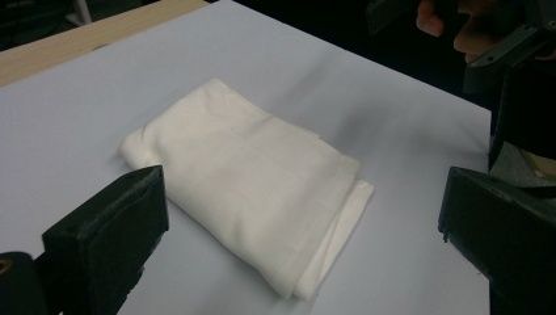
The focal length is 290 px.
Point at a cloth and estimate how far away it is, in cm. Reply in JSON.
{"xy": [261, 181], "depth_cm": 24.8}
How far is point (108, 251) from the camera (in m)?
0.062
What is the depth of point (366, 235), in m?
0.258
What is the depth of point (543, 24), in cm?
16.0
